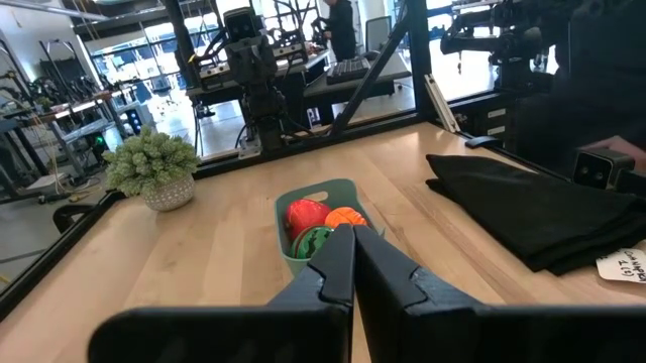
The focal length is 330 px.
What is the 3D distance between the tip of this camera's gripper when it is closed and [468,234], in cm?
30.1

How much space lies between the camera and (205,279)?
390mm

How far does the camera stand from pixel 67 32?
158.17 inches

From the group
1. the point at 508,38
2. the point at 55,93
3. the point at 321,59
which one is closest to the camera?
the point at 508,38

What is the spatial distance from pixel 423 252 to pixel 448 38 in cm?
85.3

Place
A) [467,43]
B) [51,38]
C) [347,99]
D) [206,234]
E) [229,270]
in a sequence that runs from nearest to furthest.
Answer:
[229,270] → [206,234] → [467,43] → [347,99] → [51,38]

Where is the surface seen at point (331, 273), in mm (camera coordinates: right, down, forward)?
(1, 19, 71)

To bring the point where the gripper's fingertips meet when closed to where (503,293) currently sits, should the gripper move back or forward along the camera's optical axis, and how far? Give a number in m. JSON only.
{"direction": "forward", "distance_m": 0.175}

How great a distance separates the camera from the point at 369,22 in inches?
172.65

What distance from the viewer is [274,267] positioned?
15.18 inches

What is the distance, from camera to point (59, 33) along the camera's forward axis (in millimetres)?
3963

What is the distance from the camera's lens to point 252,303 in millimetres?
339

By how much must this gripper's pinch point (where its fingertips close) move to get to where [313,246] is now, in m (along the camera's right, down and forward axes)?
(-0.022, 0.039, 0.200)

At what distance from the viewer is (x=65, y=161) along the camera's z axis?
364.5cm

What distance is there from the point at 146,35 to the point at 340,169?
14.938 feet

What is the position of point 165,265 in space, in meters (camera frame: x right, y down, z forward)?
(-0.215, 0.108, 0.435)

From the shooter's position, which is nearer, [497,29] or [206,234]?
[206,234]

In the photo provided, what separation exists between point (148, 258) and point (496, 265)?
44.0 centimetres

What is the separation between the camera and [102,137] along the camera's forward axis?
13.025 ft

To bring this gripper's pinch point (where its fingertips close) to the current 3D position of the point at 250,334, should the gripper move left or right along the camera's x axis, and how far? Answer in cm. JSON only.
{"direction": "left", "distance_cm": 1.8}

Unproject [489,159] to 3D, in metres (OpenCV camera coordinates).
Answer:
(0.243, -0.037, 0.484)

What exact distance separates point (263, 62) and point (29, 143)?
4.176m

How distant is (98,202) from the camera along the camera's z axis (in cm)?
65.5

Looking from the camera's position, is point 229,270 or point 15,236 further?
point 15,236

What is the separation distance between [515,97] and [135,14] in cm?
466.1

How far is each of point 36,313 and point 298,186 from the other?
388mm

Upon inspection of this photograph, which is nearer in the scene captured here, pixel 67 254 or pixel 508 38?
pixel 67 254
